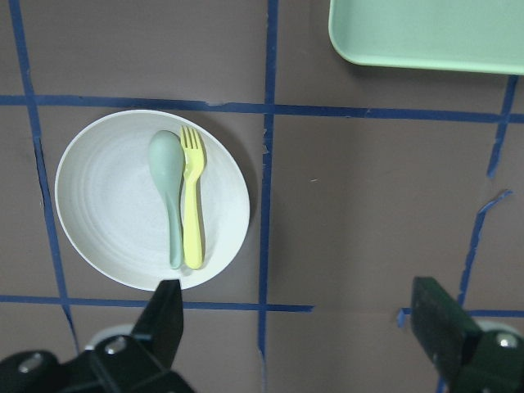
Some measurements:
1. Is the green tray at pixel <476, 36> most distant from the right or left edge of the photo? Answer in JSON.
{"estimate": "left"}
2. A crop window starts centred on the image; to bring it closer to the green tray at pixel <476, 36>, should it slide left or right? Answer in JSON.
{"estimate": "right"}
